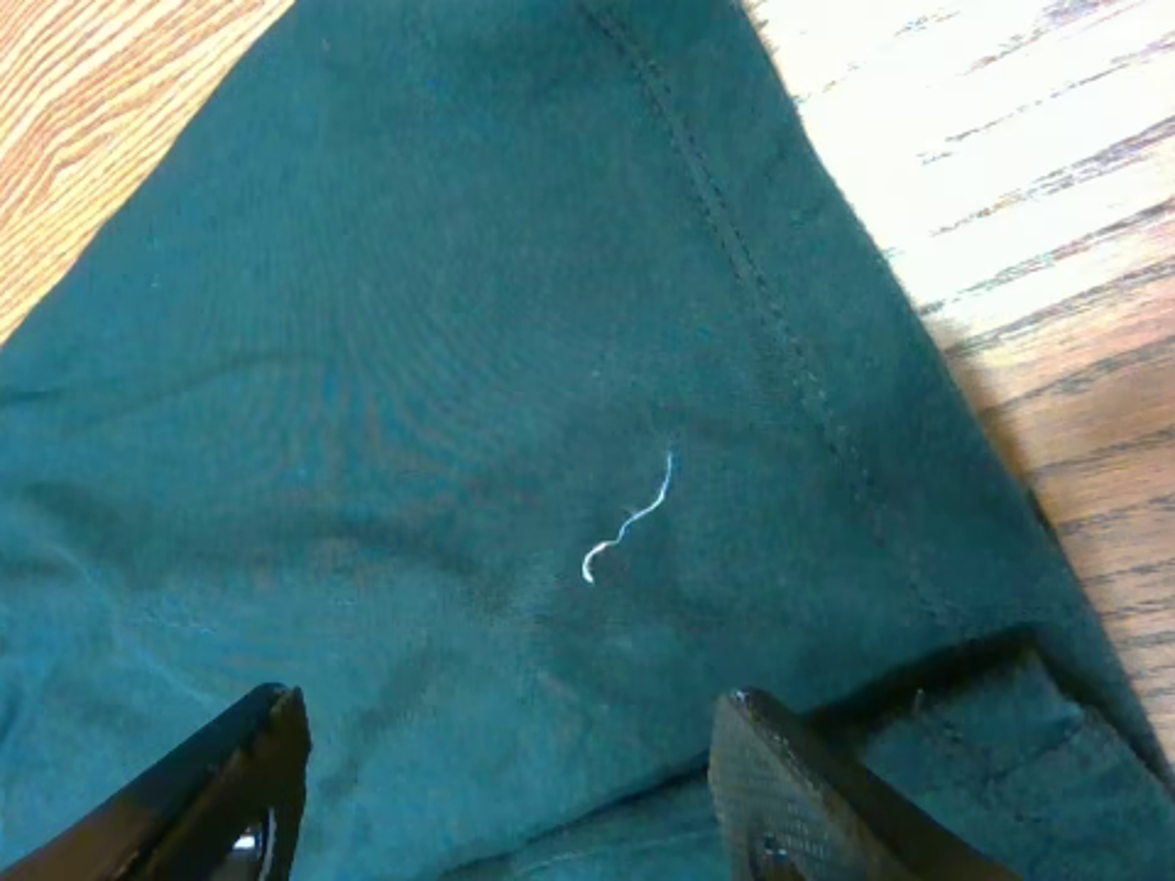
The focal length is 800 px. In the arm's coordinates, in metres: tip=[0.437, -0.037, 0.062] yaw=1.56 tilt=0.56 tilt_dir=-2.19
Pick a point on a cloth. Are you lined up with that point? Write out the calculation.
Cloth: pixel (483, 272)
Spot straight below the gripper: (670, 575)
Error right in the image: about -0.043 m
Error up in the image: about 0.060 m
Image right, in the arm's axes = (cos(yaw), sin(yaw)) = (cos(1.56), sin(1.56)) = (0.011, 1.000)
Image up, in the arm's axes = (-sin(yaw), cos(yaw)) = (-1.000, 0.011)
Move = error right * image right + error up * image up = -0.043 * (0.011, 1.000) + 0.060 * (-1.000, 0.011) = (-0.060, -0.042) m
New position = tip + move = (0.437, -0.037) + (-0.060, -0.042) = (0.377, -0.079) m
Distance to move = sqrt((-0.060)^2 + (-0.042)^2) = 0.073 m
Lined up (within 0.02 m)? 0.073 >= 0.02, so no
